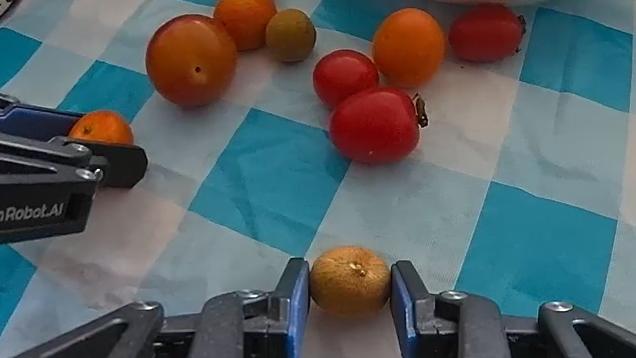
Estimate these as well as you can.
Q: need width of the orange fruit at (407,41)
(Unit: inches) Answer in JSON.
A: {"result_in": 1.3}
Q: The small yellow fruit at (349,281) or the orange fruit at (407,41): which one is farther away from the camera? Answer in JSON.
A: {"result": "orange fruit"}
Q: Guess how far the small orange at (101,126) is from the lens. (Unit: inches) Answer in JSON.
A: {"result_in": 7.5}
